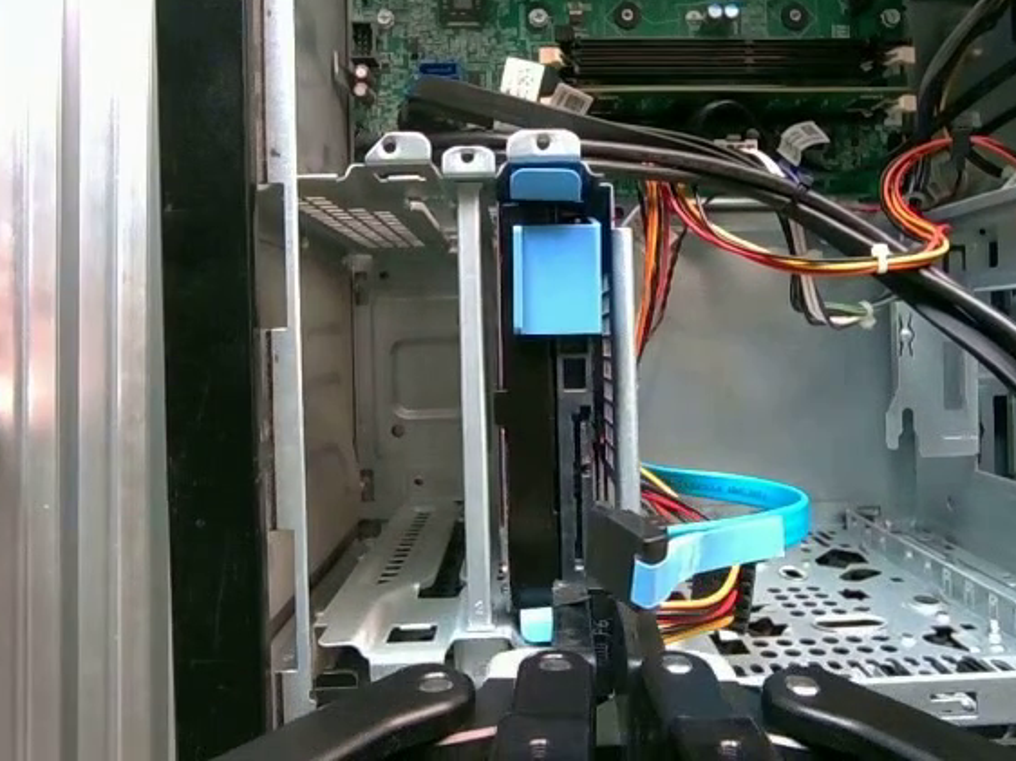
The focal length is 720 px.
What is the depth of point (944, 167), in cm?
29.3
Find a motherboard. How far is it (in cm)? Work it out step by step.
Location: (713, 15)
Opposite edges: (351, 44), (903, 44)
Size in the image = 903 - 351 = 552 px
Real size: about 23.3 cm
Depth = focal length * real size / size in the image = 720 * 23.3 / 552 = 30.4 cm
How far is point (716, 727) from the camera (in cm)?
8.9
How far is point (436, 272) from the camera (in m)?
0.320
